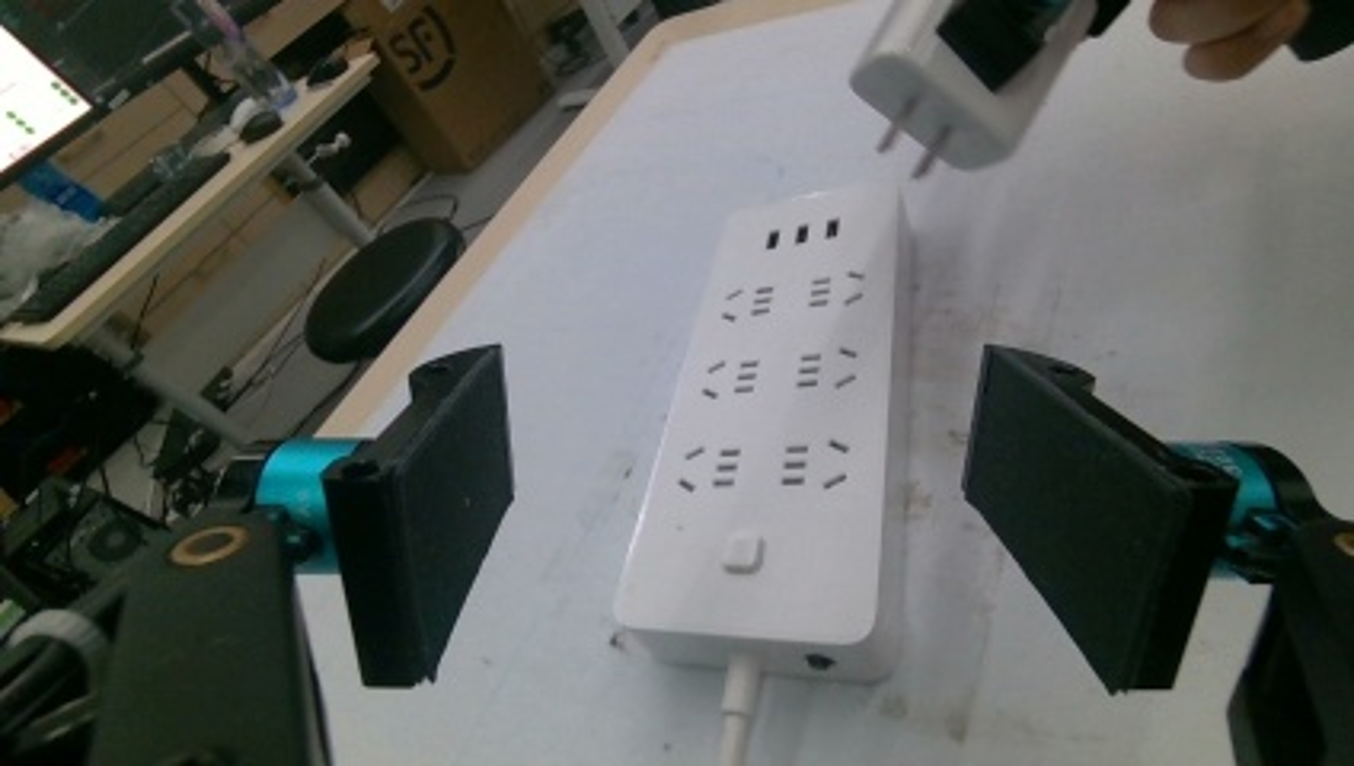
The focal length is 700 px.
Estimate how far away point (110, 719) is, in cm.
4.6
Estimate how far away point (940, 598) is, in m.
0.22
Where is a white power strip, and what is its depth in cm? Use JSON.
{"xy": [783, 426], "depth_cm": 24.9}
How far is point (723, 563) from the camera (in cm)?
22.0
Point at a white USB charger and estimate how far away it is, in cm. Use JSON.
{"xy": [950, 84], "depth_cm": 17.6}
